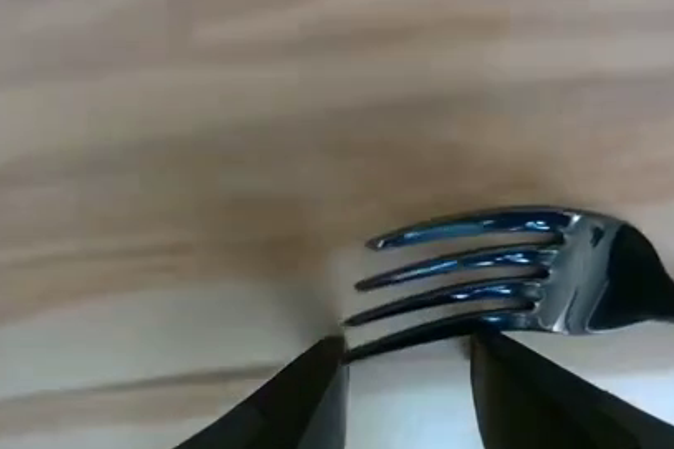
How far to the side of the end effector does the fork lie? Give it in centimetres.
3.4cm right
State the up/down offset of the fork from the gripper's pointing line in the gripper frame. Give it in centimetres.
1.7cm up
